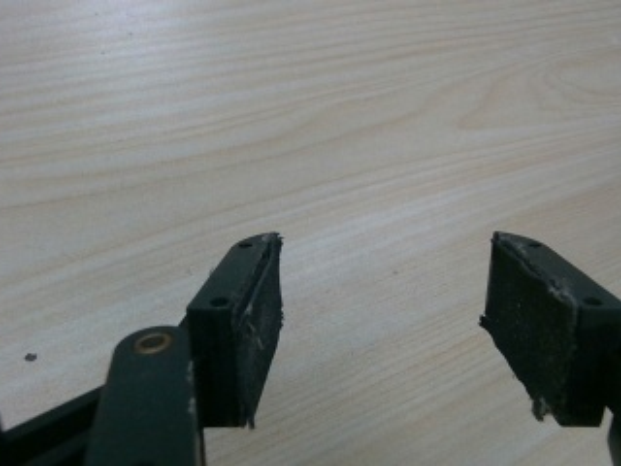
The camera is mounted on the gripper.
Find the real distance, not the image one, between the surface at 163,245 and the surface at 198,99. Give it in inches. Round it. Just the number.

3

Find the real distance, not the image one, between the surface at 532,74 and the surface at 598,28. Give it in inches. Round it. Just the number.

3

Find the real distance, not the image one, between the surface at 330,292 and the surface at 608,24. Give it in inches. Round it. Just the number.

11

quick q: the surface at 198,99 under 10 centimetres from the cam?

no

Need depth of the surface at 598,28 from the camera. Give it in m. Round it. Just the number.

0.26

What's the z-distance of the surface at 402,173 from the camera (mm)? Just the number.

184

